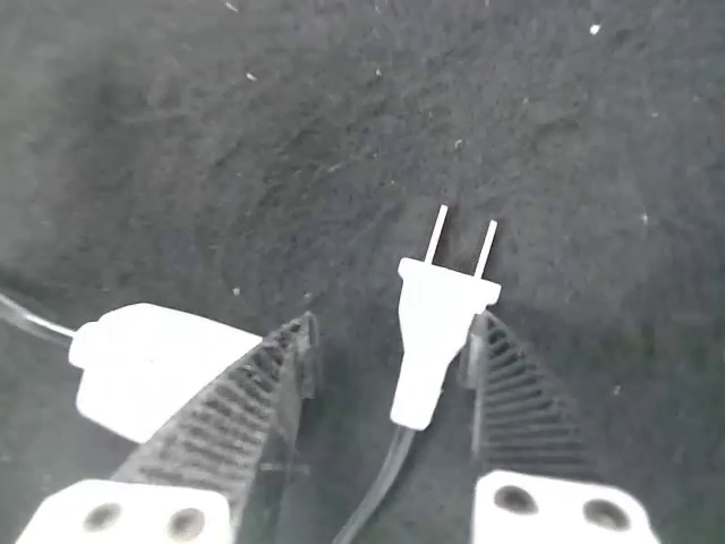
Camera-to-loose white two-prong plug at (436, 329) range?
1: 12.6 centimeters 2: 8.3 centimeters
1
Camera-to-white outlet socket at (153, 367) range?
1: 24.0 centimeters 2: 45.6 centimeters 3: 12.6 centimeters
3
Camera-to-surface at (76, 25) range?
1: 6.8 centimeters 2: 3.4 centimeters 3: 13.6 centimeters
3
